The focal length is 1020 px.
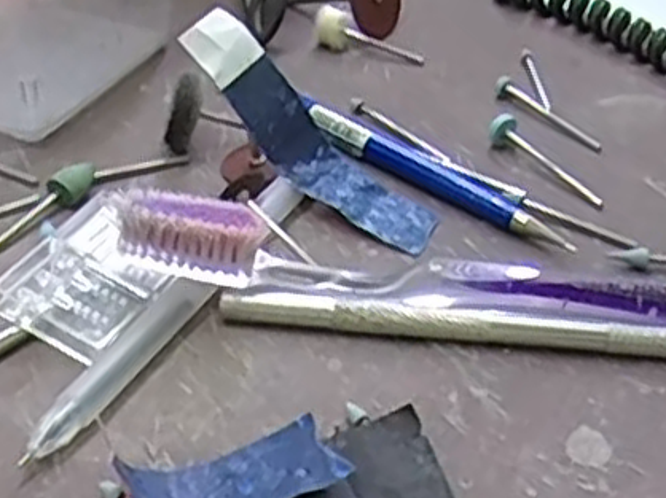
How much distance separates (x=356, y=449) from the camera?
22.7cm

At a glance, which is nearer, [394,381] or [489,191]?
[394,381]

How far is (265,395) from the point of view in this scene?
0.24 m

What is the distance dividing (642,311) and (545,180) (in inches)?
2.79

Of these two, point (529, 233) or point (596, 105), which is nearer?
point (529, 233)

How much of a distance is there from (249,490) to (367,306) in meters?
0.06

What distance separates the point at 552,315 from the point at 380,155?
3.36 inches

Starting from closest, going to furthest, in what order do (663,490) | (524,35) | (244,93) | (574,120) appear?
(663,490), (244,93), (574,120), (524,35)

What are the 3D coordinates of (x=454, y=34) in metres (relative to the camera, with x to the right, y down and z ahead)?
(0.047, -0.084, 0.391)

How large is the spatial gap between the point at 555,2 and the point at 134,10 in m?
0.17

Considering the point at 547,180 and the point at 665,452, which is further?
the point at 547,180

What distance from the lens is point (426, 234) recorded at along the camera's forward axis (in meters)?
0.29

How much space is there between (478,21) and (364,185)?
135mm

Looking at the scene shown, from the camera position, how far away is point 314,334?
0.846ft

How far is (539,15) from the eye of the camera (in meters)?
0.41

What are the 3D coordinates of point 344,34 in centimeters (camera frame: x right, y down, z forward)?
(0.5, -8.0, 37.6)

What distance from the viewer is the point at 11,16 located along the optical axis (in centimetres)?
29.3

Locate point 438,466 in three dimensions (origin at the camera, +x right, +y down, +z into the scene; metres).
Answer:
(0.023, 0.047, 0.222)

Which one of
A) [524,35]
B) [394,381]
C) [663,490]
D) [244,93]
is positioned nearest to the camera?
[663,490]

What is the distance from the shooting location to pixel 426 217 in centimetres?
29.6

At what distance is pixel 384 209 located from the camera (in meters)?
0.30

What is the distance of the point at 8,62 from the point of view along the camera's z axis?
0.30 meters
